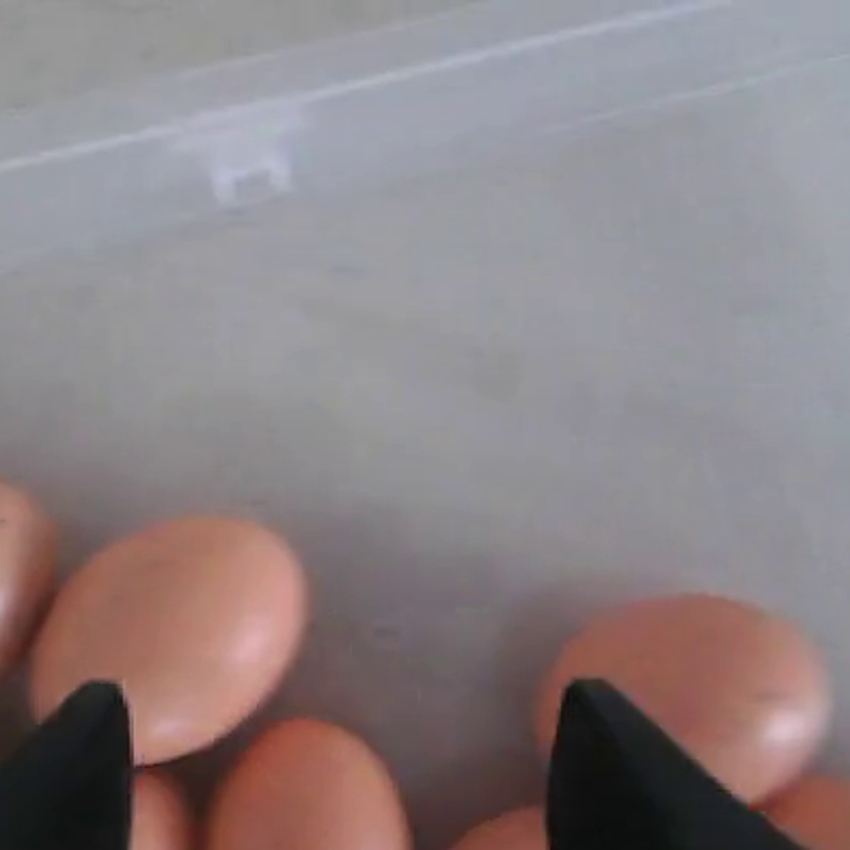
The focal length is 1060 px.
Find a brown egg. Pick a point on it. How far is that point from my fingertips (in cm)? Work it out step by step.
Where the fingertips would meet: pixel (343, 756), depth ≈ 12.0 cm
Brown egg: pixel (186, 613), depth ≈ 19.7 cm
Forward = object depth − fingertip depth = 19.7 − 12.0 = 7.7 cm
Right of the fingertips ≈ -2.9 cm
Down from the fingertips ≈ -0.6 cm
Straight-line distance = √(forward² + right² + down²) = √(7.7² + (-2.9)² + (-0.6)²) = 8.2 cm
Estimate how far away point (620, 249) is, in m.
0.248
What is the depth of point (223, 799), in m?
0.209
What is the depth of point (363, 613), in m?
0.240
